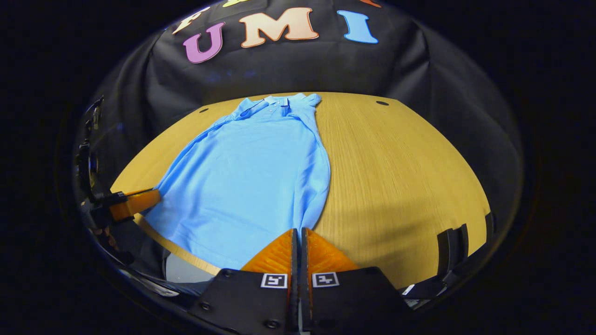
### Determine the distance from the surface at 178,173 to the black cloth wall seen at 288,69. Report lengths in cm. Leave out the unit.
64.7

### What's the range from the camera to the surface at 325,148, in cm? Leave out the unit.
25.9

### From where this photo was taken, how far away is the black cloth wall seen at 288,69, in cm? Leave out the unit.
53.4

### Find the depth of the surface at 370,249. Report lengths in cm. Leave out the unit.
12.5

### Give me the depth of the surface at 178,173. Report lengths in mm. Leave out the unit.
228

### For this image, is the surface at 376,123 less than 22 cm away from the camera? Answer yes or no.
no

